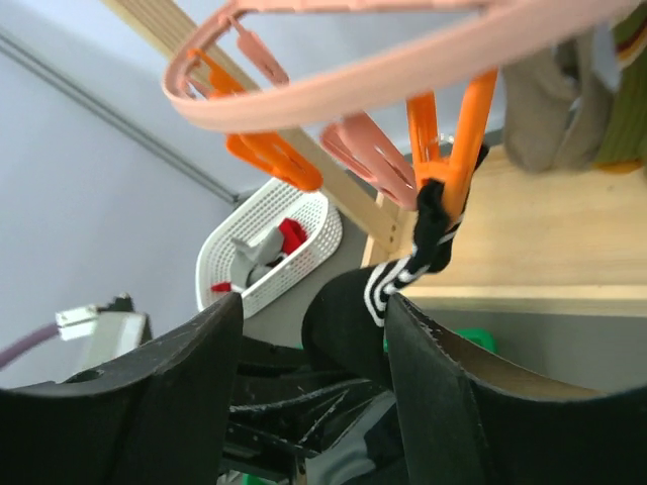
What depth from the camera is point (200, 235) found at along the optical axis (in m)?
1.081

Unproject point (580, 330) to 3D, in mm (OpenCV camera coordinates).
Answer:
(297, 98, 452)

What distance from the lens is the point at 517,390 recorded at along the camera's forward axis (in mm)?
64

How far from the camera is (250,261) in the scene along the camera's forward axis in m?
0.792

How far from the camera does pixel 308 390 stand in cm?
22.8

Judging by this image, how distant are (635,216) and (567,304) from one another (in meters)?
0.141

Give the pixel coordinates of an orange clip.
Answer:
[469,129]

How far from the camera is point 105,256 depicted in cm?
88.9

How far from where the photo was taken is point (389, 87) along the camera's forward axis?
0.133 metres

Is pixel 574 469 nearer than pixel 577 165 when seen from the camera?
Yes

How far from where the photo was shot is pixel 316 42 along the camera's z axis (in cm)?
62.6

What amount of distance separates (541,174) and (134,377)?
2.026ft

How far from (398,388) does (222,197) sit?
107.5 centimetres

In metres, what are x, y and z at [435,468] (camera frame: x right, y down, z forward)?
(0.024, 0.048, 0.085)

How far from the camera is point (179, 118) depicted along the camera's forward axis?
88.8 centimetres

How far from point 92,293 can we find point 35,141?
1.093 ft

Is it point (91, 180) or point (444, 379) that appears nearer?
point (444, 379)

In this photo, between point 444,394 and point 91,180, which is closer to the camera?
point 444,394

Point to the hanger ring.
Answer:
[403,70]
